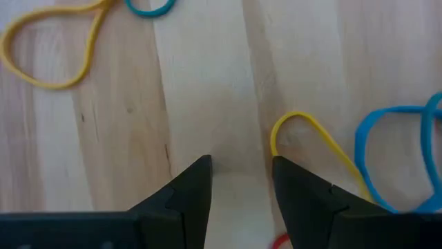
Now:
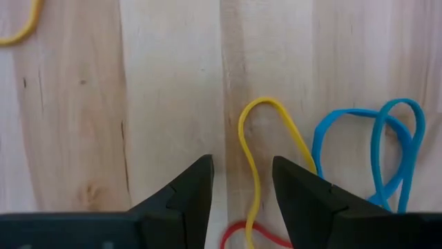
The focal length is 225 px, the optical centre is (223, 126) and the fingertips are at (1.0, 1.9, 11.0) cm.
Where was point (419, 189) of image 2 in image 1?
out of view
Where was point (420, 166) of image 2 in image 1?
out of view
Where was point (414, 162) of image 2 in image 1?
out of view
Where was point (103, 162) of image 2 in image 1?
[151, 180]
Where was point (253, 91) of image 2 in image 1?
[286, 102]
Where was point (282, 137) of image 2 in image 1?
[317, 144]
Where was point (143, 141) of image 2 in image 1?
[186, 159]
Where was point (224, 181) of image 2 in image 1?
[267, 193]
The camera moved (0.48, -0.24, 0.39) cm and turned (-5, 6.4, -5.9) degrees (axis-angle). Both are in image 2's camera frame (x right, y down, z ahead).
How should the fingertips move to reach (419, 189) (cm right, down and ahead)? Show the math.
Match in image 1: out of view, so can't triangulate
Depth by eye ≈ 11.4 cm
Right of the camera ≈ 10.1 cm
Down from the camera ≈ 3.2 cm
Offset = (right, down, depth) − fingertips = (10.1, 3.2, 11.4) − (1.0, 1.9, 11.0) = (9.1, 1.3, 0.4) cm
Would the fingertips close on that exact spot? no
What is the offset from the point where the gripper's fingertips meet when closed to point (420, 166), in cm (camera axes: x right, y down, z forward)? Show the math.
Match in image 1: out of view, so can't triangulate
Depth by eye ≈ 11.2 cm
Right of the camera ≈ 10.0 cm
Down from the camera ≈ 2.0 cm
Offset = (right, down, depth) − fingertips = (10.0, 2.0, 11.2) − (1.0, 1.9, 11.0) = (9.0, 0.1, 0.2) cm
Would the fingertips close on that exact spot? no
